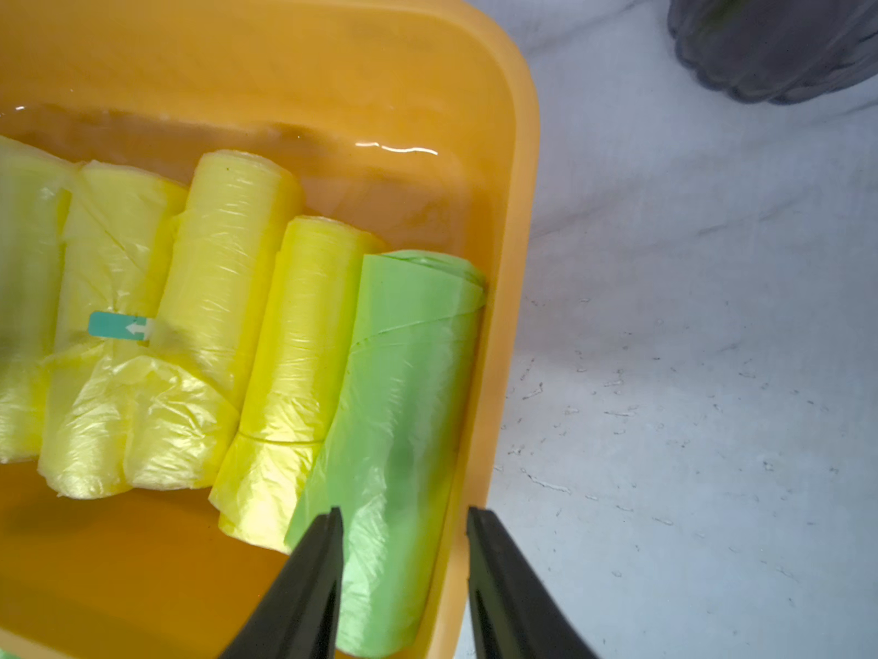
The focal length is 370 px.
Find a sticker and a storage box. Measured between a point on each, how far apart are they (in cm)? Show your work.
Sticker: at (108, 325), depth: about 15.8 cm
Storage box: at (383, 97), depth: about 17.8 cm
Gap across the image: about 15.5 cm
Depth gap = 17.8 - 15.8 = 2.0 cm
Total distance = sqrt(gap across the image^2 + depth gap^2) = sqrt(15.5^2 + 2.0^2) = 15.6 cm
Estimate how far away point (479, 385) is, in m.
0.121
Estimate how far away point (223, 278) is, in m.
0.159
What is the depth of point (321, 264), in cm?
15.0
